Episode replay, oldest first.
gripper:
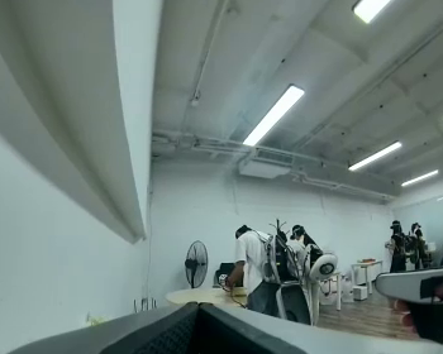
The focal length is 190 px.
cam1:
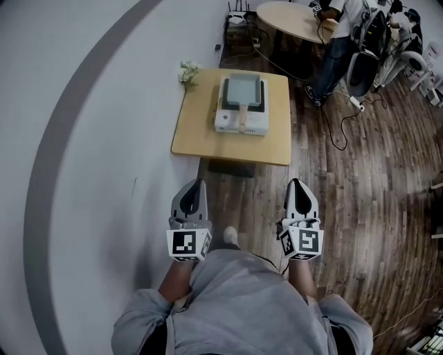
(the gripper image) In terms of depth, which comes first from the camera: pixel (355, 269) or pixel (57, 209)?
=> pixel (57, 209)
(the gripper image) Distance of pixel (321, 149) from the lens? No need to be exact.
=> 15 ft
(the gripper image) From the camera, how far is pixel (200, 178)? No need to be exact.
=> 13 ft
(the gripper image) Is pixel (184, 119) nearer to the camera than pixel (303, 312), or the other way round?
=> pixel (303, 312)
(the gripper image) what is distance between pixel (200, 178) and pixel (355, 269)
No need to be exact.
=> 15 ft
